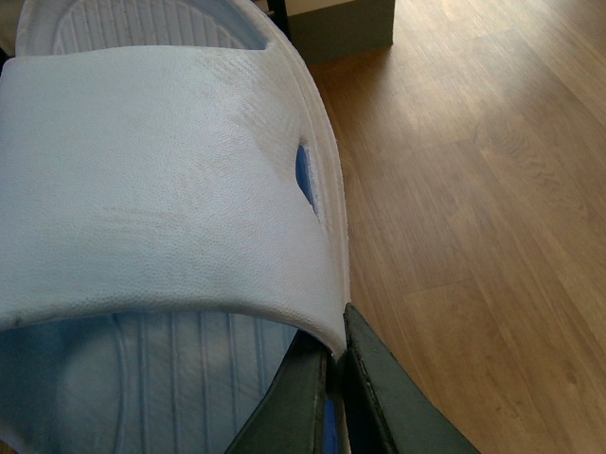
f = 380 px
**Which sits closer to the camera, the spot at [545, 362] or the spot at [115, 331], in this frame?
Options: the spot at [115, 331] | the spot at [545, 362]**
the spot at [115, 331]

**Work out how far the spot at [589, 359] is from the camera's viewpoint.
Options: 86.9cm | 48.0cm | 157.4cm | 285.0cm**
48.0cm

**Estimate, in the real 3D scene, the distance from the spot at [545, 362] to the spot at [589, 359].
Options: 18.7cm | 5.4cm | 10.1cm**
5.4cm

